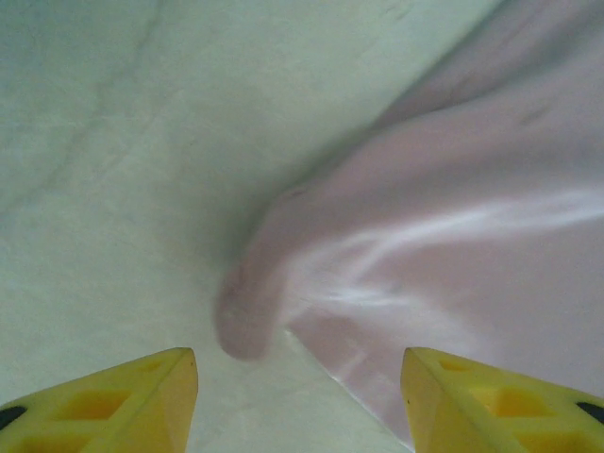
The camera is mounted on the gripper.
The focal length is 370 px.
jaw tips to the pink cloth at pixel (451, 238) forward along the approach axis: 2.8 inches
sideways move to the pink cloth at pixel (451, 238): right: 2.6 inches
